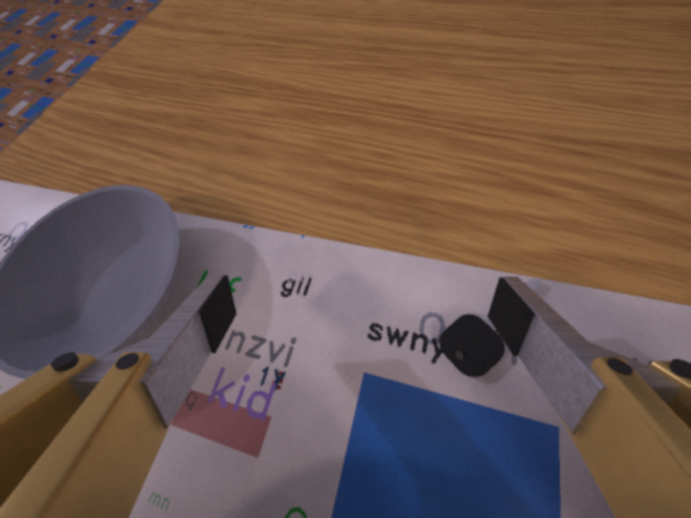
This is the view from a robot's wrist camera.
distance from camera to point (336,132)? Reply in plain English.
Around 7 in.
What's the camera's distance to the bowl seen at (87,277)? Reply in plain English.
The bowl seen at (87,277) sits about 6 in away.
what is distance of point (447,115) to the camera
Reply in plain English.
Depth: 7 in.
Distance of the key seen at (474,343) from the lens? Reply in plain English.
About 5 in.
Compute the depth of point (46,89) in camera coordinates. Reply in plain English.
It's roughly 61 in from the lens.
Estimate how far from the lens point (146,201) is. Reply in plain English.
Close to 6 in.
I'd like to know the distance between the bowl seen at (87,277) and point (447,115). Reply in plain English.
About 9 in, straight-line.
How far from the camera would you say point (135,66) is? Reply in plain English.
It's 10 in away.
